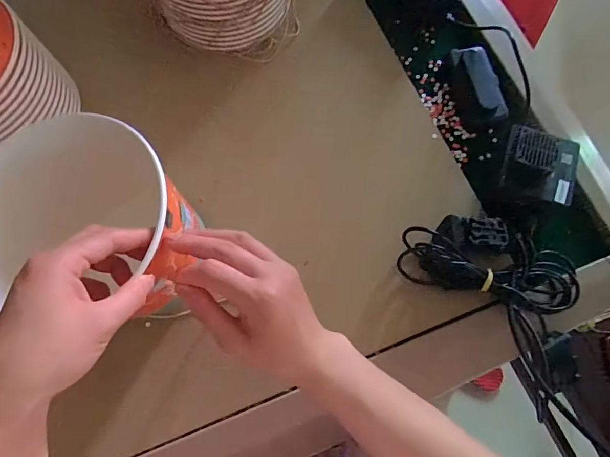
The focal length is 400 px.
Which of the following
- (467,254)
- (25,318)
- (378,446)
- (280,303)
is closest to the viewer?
(25,318)

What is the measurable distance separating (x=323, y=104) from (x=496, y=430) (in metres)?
1.071

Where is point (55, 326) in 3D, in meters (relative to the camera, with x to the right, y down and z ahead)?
(-0.135, 0.053, 0.219)

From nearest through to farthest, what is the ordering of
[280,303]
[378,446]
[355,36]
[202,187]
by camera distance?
[280,303] < [378,446] < [202,187] < [355,36]

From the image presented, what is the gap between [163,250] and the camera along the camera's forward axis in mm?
324

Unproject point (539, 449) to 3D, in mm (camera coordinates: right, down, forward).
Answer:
(587, 555, 1009)

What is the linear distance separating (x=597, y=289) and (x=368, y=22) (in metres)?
0.415

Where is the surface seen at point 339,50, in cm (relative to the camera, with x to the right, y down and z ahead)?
(4.3, -22.4, 50.7)

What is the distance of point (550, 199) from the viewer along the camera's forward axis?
1.337 feet

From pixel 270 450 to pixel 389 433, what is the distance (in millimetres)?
164

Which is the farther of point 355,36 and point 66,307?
point 355,36

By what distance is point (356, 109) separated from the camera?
491 millimetres

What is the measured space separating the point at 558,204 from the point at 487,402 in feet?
2.961

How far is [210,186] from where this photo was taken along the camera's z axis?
0.453m

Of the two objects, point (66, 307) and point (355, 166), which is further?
point (355, 166)

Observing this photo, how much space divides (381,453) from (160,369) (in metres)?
0.226

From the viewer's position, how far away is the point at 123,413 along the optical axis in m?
0.386

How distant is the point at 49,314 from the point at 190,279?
8.4cm

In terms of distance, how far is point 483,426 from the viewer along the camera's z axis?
113.7 centimetres

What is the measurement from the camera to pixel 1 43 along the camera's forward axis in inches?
14.18

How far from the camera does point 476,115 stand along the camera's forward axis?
1.544ft

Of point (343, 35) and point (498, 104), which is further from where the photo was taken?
point (343, 35)

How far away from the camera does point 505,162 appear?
1.379ft
